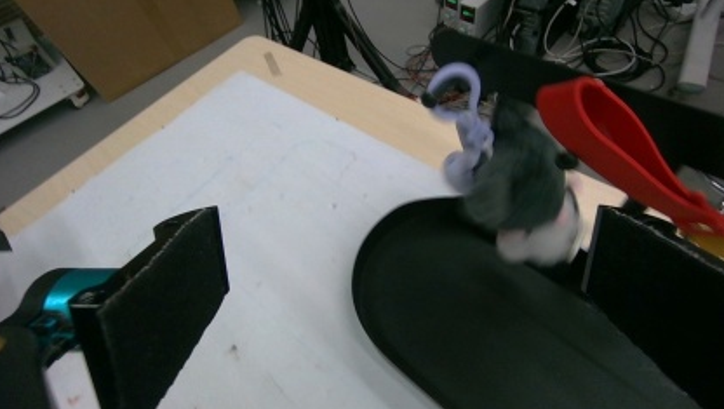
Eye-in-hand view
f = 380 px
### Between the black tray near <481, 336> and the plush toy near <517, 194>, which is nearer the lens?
The plush toy

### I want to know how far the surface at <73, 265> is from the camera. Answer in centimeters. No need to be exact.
Around 38 cm

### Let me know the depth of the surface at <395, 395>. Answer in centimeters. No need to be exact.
Around 27 cm

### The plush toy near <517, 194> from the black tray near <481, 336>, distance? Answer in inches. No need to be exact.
Around 5 in

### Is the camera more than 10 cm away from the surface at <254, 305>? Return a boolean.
True

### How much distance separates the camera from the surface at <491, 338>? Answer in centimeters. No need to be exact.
Around 28 cm

